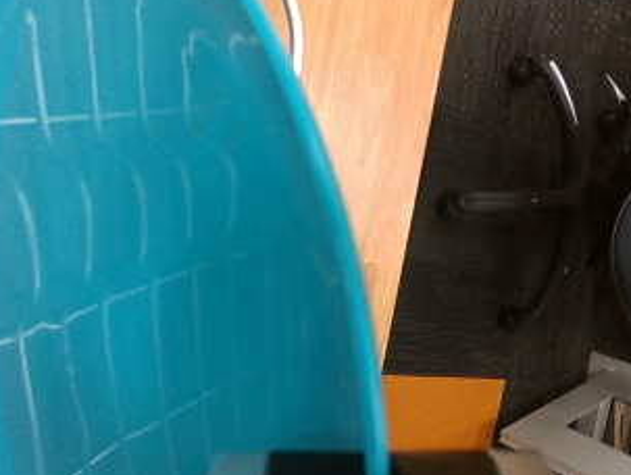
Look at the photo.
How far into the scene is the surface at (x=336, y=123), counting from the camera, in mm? 389 mm
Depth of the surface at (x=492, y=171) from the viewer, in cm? 149.1 cm
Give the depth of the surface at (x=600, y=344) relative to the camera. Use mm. 1816 mm
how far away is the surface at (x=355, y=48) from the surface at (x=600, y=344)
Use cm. 168.5 cm
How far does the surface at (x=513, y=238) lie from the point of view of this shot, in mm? 1555 mm
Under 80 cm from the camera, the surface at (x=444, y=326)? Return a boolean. false
